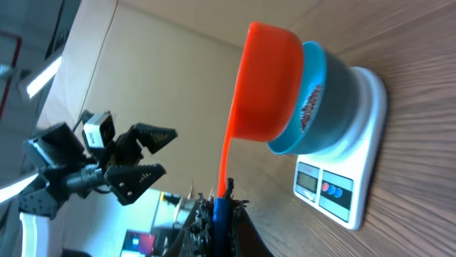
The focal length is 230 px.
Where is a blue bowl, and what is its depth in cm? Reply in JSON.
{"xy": [326, 72], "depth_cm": 26.5}
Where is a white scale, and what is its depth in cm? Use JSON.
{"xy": [333, 174], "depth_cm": 33.0}
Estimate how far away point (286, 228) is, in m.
0.446
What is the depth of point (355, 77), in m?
0.300
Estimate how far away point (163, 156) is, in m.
1.119
